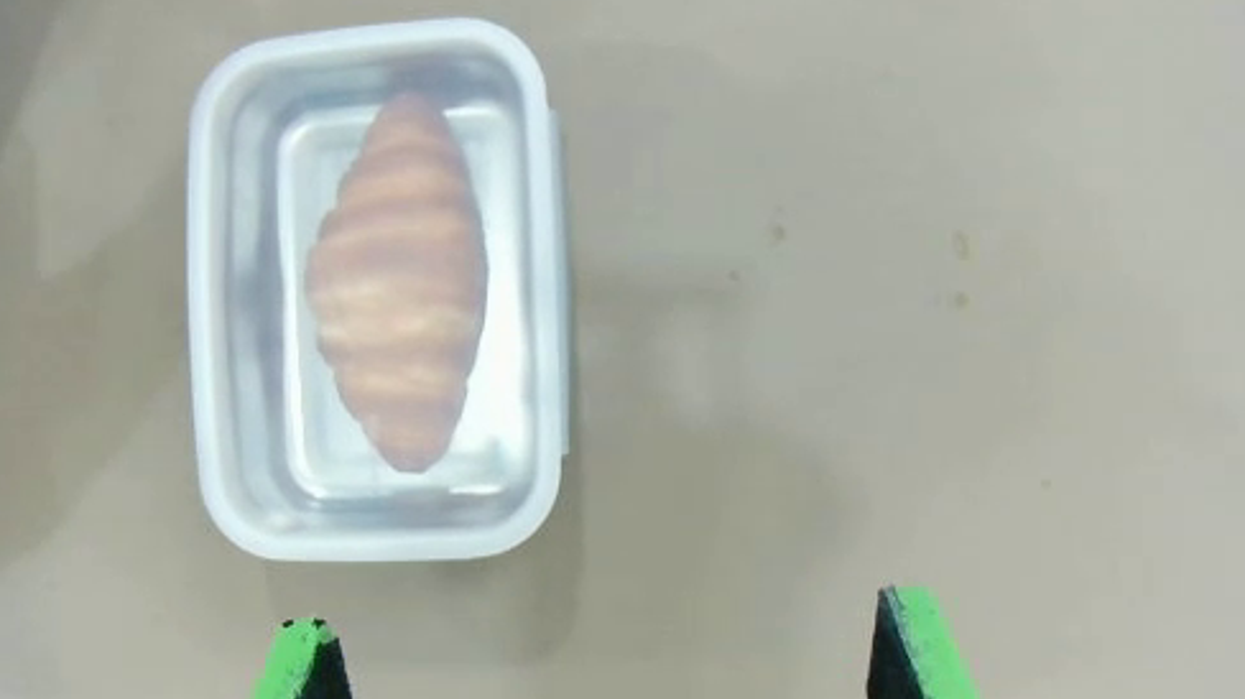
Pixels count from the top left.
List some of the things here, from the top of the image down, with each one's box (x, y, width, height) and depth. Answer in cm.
clear plastic container: [189, 20, 377, 541], 37.0 cm
brown croissant: [306, 94, 181, 378], 32.2 cm

